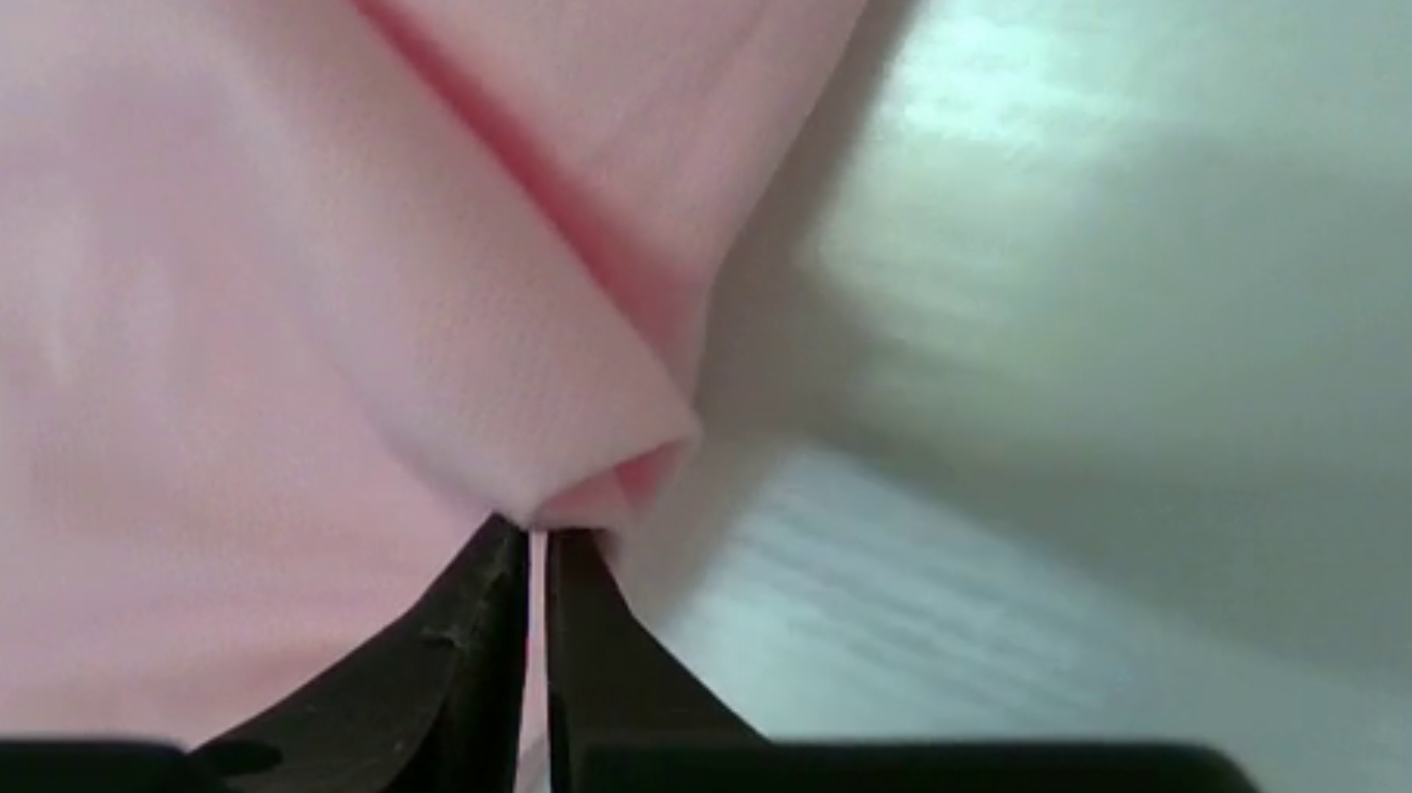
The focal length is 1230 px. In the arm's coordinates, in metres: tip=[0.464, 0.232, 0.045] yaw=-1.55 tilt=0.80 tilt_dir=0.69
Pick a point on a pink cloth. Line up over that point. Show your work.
Pink cloth: pixel (222, 188)
Where the gripper would land: (610, 494)
Gap right in the image ~ -0.056 m
Gap up in the image ~ 0.039 m
Image right, in the arm's axes = (cos(yaw), sin(yaw)) = (cos(-1.55), sin(-1.55)) = (0.021, -1.000)
Image up, in the arm's axes = (-sin(yaw), cos(yaw)) = (1.000, 0.021)
Move = gap right * image right + gap up * image up = -0.056 * (0.021, -1.000) + 0.039 * (1.000, 0.021) = (0.038, 0.057) m
Target = tip + move = (0.464, 0.232) + (0.038, 0.057) = (0.502, 0.289) m
Distance to move = sqrt(0.038**2 + 0.057**2) = 0.069 m
Lined up already (within 0.02 m)? 0.069 >= 0.02, so no
